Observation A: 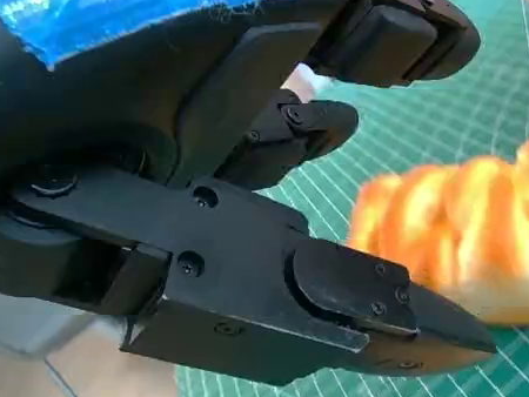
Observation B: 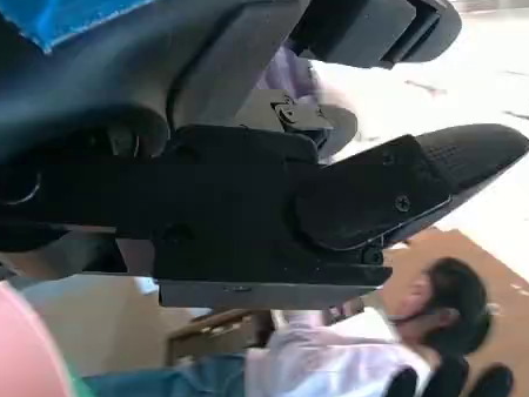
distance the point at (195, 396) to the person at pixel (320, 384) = 23.8 centimetres
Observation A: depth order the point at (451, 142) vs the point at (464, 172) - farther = The point at (451, 142)
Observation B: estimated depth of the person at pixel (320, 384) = 78.9 centimetres
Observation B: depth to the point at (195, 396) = 86.0 centimetres
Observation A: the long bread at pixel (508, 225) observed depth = 13.5 centimetres
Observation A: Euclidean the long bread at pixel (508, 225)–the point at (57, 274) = 12.5 centimetres
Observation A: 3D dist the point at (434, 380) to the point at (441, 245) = 5.0 centimetres
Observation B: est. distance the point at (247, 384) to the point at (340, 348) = 18.9 centimetres
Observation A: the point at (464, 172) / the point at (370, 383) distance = 8.8 centimetres
